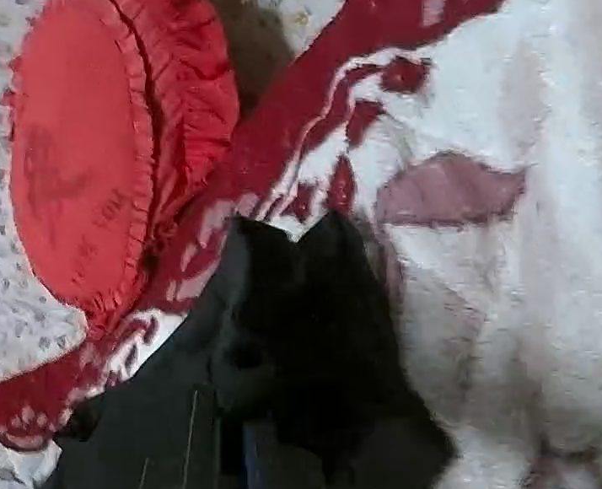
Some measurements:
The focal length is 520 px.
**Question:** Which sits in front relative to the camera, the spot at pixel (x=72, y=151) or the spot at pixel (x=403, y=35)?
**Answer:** the spot at pixel (x=403, y=35)

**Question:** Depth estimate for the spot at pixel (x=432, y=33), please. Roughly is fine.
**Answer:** 20 cm

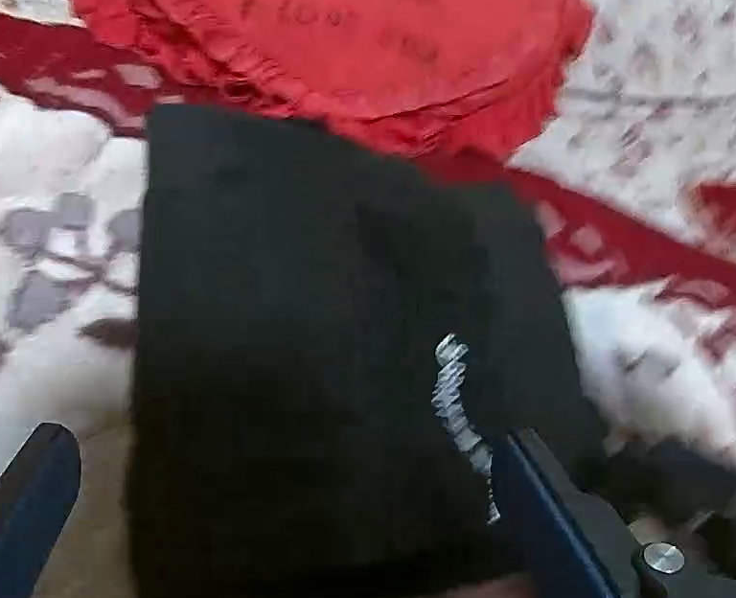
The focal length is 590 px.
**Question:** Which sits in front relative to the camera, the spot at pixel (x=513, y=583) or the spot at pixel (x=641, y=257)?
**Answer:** the spot at pixel (x=513, y=583)

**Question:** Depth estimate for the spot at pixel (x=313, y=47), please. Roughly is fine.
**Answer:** 35 cm

